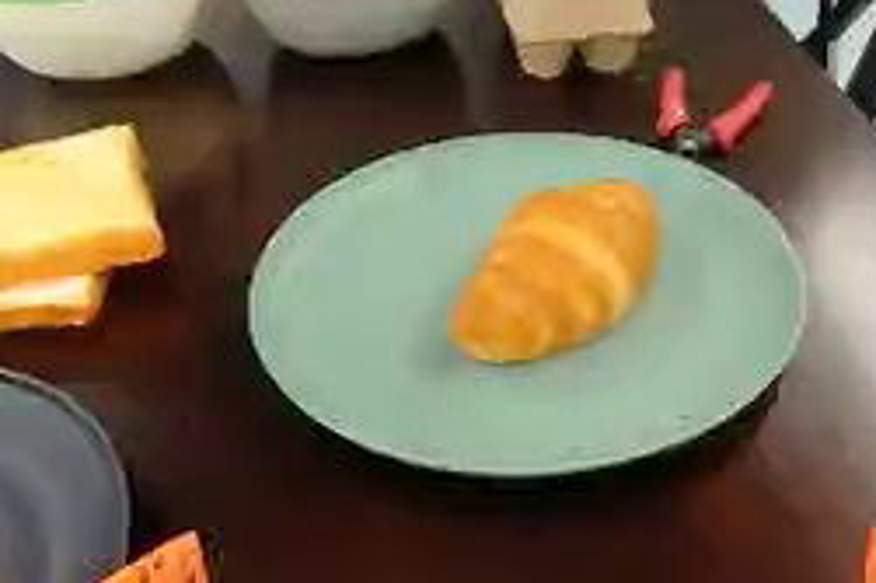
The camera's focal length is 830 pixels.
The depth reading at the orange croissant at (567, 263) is 14.0 in.
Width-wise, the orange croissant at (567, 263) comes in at 2.6 in.
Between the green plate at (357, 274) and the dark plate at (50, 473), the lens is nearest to the dark plate.
